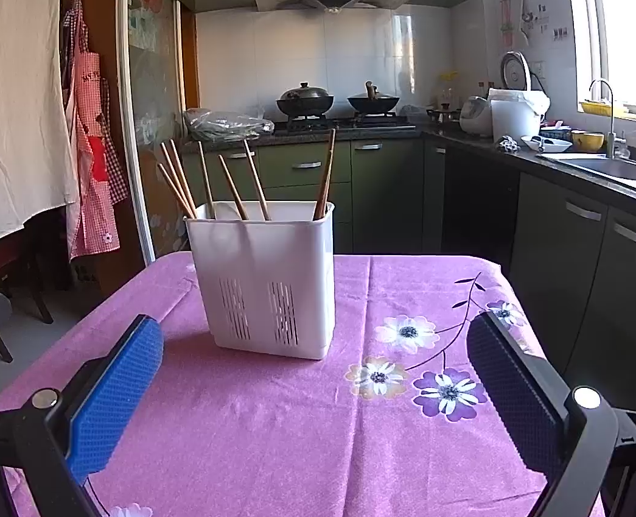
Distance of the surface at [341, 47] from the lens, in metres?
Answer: About 2.104 m
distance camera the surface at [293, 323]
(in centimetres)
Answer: About 37.5 cm
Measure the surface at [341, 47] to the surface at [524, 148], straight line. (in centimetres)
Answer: About 147.7 cm
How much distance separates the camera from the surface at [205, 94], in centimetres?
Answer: About 213.2 cm
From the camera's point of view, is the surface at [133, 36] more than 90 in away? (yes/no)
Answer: No
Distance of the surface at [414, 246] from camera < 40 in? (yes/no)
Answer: No
